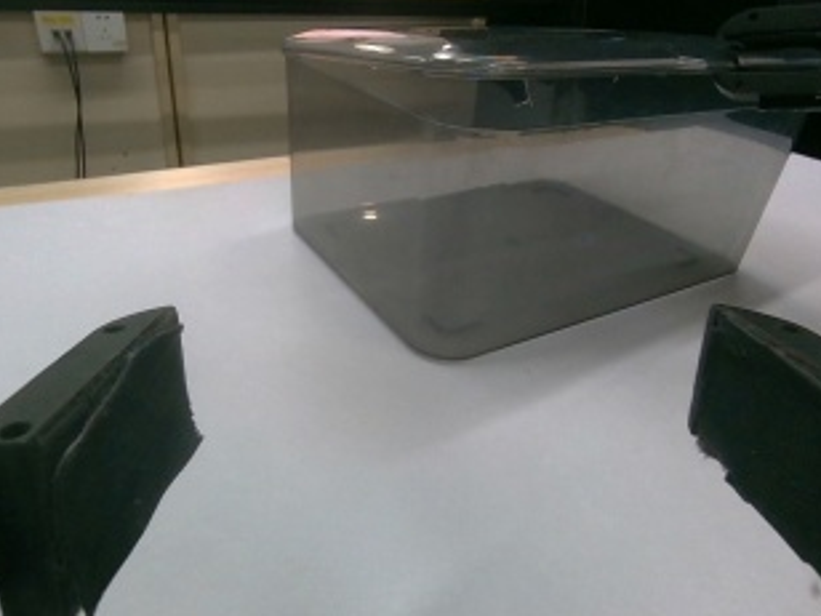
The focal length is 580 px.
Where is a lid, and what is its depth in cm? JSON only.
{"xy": [467, 52], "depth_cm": 18.9}
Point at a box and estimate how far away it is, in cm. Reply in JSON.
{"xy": [537, 169], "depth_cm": 20.9}
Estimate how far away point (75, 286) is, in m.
0.276
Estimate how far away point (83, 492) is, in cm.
6.8
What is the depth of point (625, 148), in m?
0.227
